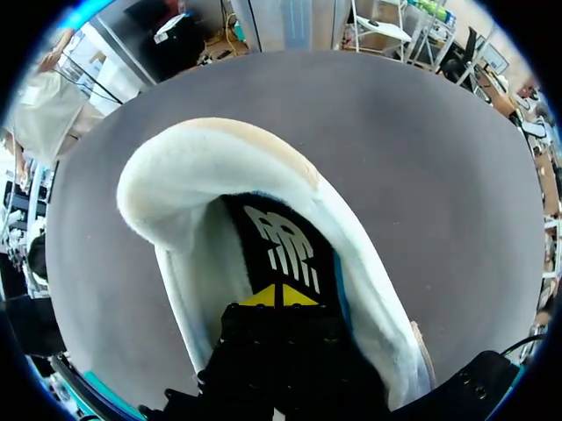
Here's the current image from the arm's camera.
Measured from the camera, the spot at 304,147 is 0.153 meters away.
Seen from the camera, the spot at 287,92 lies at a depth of 0.166 meters.
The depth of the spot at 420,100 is 0.150 meters.
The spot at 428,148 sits 0.140 meters from the camera.
